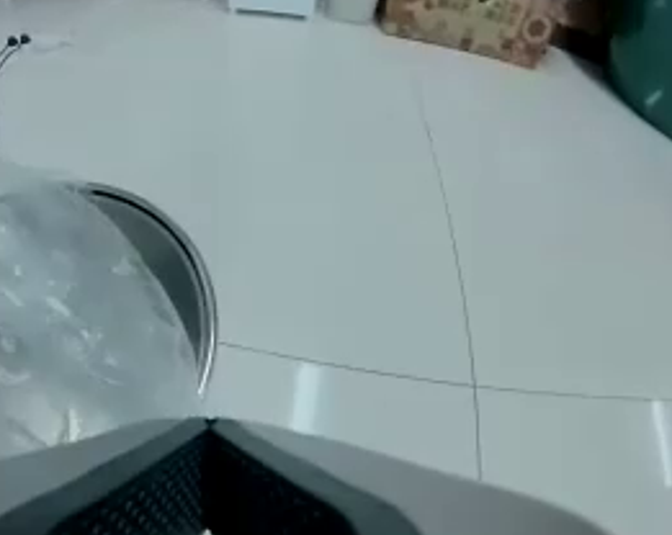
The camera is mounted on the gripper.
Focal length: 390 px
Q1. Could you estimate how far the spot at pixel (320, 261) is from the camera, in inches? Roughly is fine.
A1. Around 25 in.

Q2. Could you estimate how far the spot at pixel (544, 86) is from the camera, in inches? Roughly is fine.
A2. Around 50 in.

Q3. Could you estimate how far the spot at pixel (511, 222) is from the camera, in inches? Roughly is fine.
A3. Around 31 in.

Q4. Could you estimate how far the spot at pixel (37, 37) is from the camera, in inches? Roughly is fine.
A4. Around 36 in.

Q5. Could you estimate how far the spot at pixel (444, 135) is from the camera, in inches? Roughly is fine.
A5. Around 36 in.

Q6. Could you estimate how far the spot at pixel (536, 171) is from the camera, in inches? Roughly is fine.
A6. Around 37 in.

